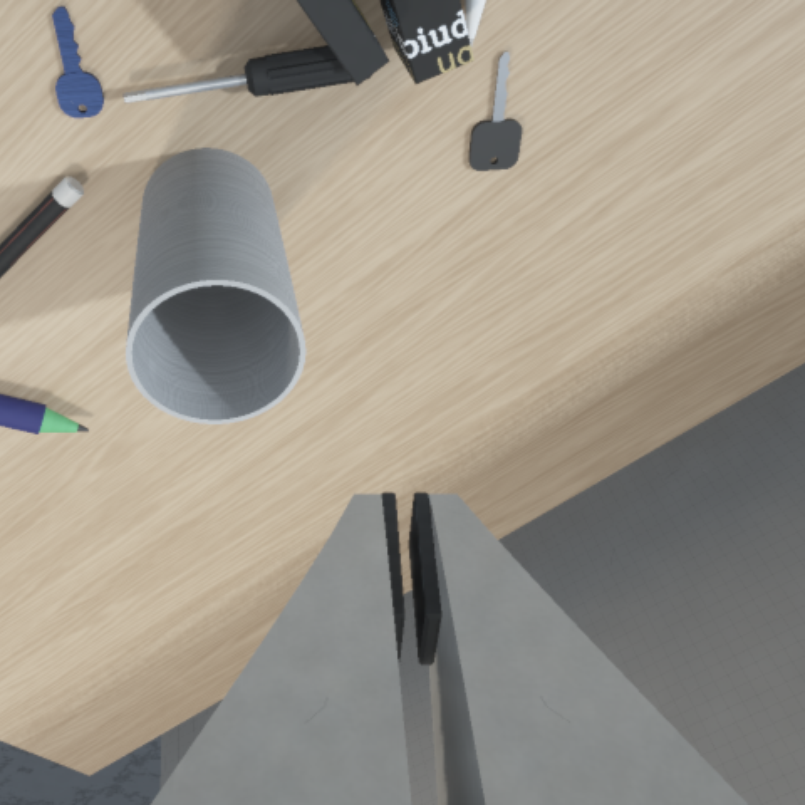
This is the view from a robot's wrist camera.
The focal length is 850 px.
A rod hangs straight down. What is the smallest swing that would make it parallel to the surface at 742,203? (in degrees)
90
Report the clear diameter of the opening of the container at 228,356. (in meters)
0.066
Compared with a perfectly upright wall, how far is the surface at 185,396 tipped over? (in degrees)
1
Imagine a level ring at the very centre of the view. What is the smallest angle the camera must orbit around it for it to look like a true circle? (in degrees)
42
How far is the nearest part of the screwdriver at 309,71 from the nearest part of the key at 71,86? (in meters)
0.011
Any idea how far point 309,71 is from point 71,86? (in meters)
0.107
